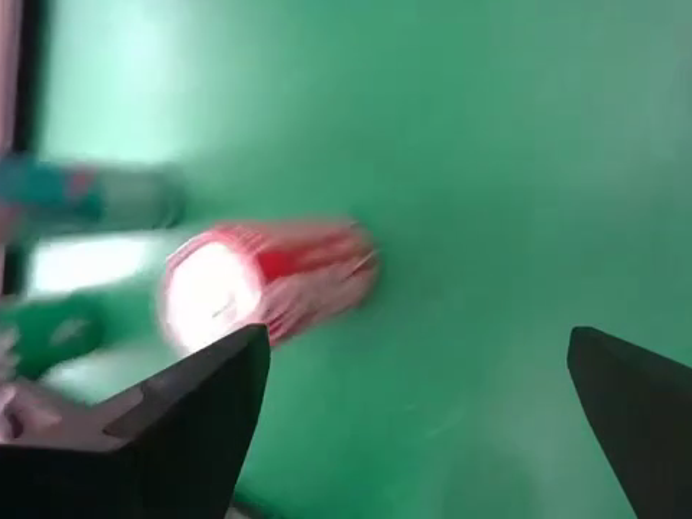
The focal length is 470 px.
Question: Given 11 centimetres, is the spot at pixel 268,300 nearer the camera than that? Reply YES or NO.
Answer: NO.

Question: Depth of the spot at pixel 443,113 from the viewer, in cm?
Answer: 27.7 centimetres.

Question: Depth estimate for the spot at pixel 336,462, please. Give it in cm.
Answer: 33.6 centimetres.

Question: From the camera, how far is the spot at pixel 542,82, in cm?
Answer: 25.2 centimetres.

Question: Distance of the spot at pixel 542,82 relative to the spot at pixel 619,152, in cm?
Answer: 5.6 centimetres.

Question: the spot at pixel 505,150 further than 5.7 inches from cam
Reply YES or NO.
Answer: YES.

